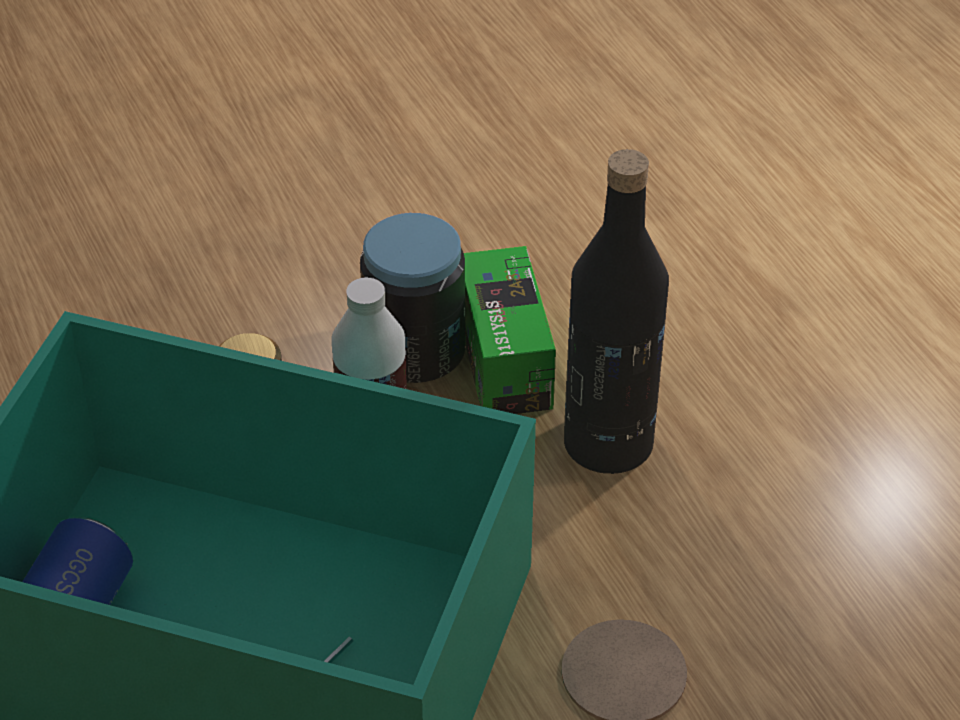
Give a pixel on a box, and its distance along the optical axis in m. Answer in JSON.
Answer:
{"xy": [508, 332], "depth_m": 1.631}

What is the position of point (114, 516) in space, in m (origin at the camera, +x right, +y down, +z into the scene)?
(-0.296, 0.127, 1.580)

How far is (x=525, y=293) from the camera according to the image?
5.464 feet

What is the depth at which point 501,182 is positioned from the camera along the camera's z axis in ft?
6.181

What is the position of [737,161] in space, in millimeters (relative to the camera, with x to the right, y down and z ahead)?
(252, -194, 1907)

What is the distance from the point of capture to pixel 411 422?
145.9cm

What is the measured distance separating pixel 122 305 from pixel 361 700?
0.608 m

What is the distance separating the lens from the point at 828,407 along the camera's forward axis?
1.672 metres

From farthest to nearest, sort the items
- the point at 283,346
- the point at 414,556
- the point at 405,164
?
the point at 405,164, the point at 283,346, the point at 414,556

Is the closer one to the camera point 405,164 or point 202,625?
point 202,625

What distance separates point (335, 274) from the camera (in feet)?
5.874

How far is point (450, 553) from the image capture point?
1.553 metres

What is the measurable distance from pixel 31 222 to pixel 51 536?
0.448m

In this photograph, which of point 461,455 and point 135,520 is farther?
point 135,520

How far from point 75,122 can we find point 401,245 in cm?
48.9

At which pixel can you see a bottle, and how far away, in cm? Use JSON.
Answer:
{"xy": [616, 330], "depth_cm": 150.1}

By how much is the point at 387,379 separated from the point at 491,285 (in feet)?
0.533

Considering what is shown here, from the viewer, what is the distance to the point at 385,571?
5.052ft

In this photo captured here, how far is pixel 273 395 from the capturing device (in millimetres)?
1487
